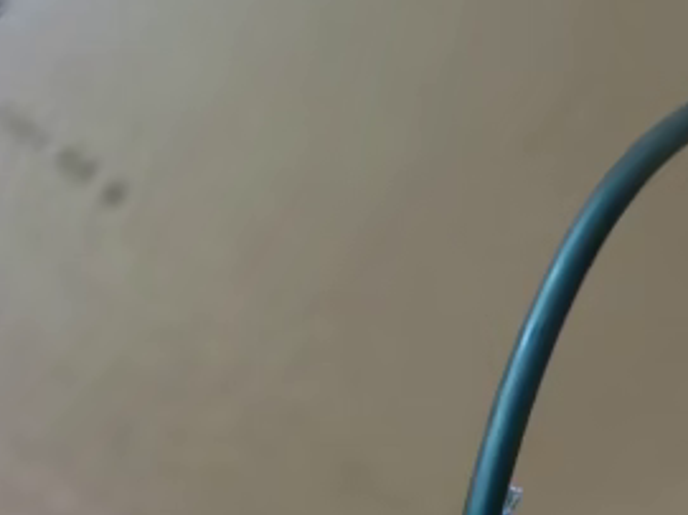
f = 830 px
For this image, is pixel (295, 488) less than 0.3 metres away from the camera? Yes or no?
no
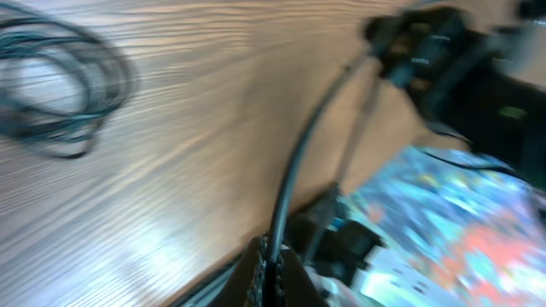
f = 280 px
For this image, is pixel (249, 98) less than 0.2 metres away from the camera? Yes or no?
no
